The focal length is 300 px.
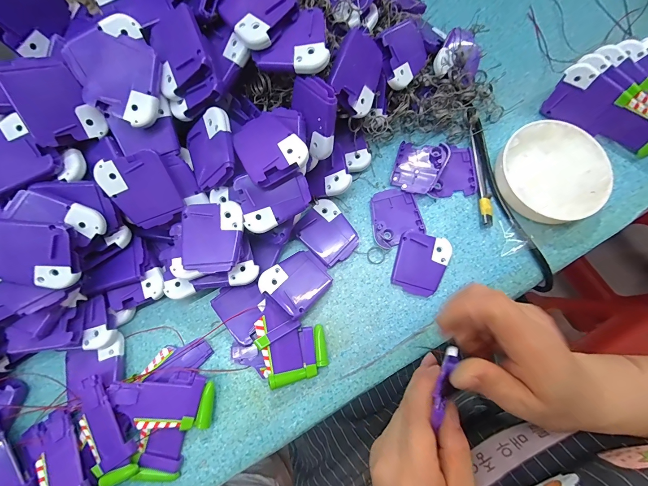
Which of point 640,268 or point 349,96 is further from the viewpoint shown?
point 640,268

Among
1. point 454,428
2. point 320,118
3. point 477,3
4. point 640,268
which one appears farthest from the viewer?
point 640,268

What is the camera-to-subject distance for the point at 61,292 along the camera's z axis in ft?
0.80

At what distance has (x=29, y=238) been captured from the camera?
224mm

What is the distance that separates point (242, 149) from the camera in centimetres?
25.3

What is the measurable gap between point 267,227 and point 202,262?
0.06 m

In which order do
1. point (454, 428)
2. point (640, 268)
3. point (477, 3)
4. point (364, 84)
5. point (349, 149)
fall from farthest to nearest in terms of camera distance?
point (640, 268) > point (477, 3) > point (349, 149) > point (364, 84) > point (454, 428)

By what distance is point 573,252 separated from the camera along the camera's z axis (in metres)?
0.30

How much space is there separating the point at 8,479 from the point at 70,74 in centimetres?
34.0

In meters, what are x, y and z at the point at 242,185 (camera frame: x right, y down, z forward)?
(-0.070, -0.050, 0.258)

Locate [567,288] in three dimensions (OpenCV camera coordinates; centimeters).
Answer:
(78.1, 14.6, 94.9)

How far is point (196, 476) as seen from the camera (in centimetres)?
26.6

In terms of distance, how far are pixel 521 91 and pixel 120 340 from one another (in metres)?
0.51

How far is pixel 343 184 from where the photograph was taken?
0.30 m

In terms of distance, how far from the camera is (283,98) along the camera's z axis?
0.918ft

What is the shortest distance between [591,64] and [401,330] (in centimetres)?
33.6

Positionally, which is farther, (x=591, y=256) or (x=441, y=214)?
(x=591, y=256)

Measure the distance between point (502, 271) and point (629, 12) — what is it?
377 mm

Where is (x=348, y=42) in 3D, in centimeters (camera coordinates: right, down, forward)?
(2.1, -17.4, 25.8)

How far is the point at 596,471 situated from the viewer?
201mm

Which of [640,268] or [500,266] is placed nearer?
[500,266]

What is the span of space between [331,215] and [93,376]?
259mm

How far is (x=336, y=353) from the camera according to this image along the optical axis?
11.39 inches
